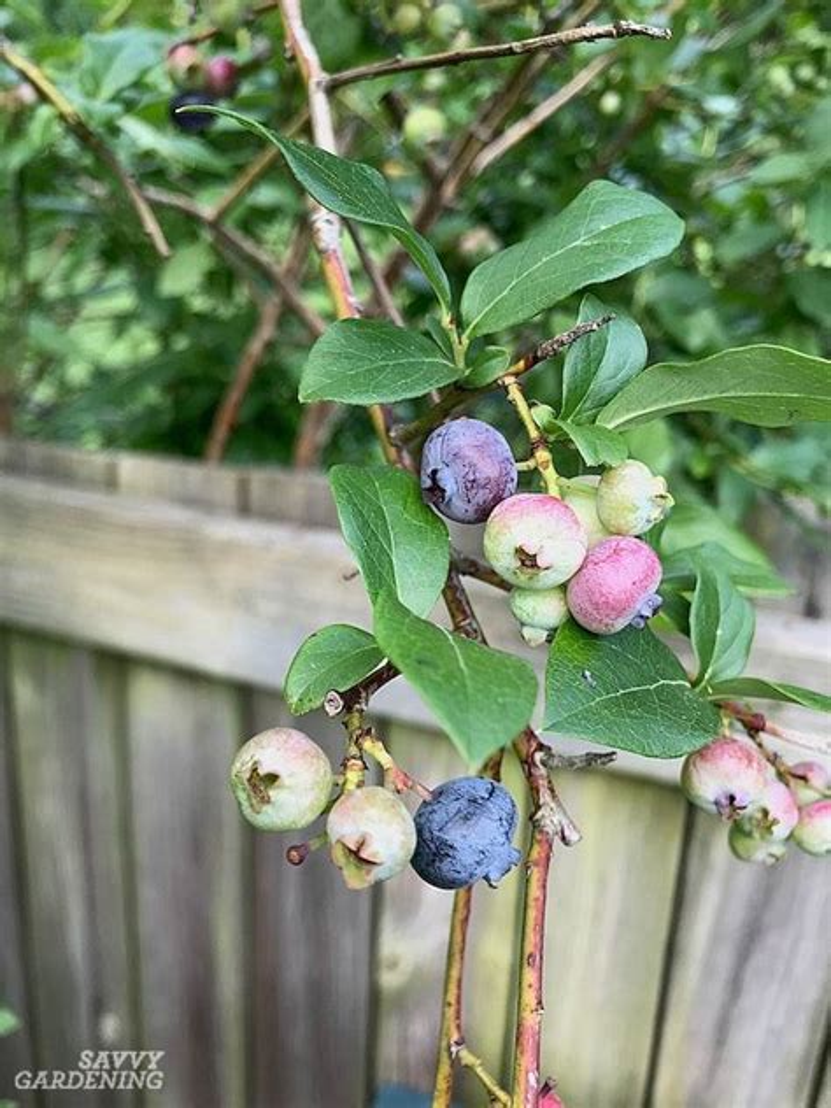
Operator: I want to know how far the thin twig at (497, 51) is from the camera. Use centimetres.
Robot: Around 22.0 centimetres.
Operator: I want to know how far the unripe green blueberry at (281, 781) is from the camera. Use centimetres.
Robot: Around 19.0 centimetres.
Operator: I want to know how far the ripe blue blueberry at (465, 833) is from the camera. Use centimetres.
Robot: Around 19.4 centimetres.
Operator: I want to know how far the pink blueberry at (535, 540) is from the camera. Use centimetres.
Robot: Around 18.8 centimetres.
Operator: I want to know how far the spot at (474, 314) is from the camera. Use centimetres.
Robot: Around 22.6 centimetres.
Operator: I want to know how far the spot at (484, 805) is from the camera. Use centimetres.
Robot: Around 19.4 centimetres.
